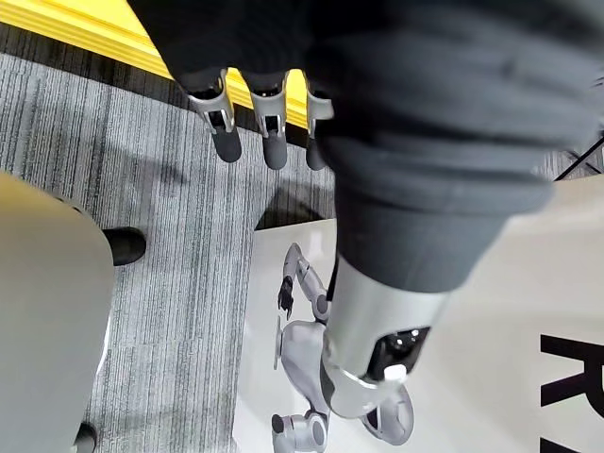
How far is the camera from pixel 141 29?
1.246 feet

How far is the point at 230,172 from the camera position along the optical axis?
0.64 meters

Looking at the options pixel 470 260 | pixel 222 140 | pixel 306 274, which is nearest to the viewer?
pixel 470 260

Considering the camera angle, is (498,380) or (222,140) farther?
(498,380)

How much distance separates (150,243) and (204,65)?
54.5 centimetres

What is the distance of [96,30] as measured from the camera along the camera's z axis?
35.9 centimetres

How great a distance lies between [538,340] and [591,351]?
2.9 cm

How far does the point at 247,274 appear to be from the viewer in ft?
2.12

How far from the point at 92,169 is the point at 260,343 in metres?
0.45

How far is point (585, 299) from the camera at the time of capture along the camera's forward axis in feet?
0.61

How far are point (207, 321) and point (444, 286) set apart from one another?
0.59m

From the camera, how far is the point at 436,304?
3.47 inches

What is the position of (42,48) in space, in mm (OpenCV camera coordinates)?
(-460, -320, 480)

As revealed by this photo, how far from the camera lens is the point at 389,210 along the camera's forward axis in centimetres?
6.8

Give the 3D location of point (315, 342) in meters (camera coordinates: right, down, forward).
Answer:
(0.008, 0.158, 0.416)

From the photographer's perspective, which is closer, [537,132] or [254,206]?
[537,132]

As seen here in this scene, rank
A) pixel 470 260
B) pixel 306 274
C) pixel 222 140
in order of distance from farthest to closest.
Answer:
1. pixel 306 274
2. pixel 222 140
3. pixel 470 260

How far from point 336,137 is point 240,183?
61.9 cm

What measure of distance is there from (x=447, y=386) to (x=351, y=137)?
27.0cm

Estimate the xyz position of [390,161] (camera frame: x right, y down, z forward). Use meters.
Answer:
(0.018, -0.016, 0.062)

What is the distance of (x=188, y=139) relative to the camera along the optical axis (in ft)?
1.97

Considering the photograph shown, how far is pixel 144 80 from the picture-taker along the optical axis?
566 mm

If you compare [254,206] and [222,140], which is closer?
[222,140]
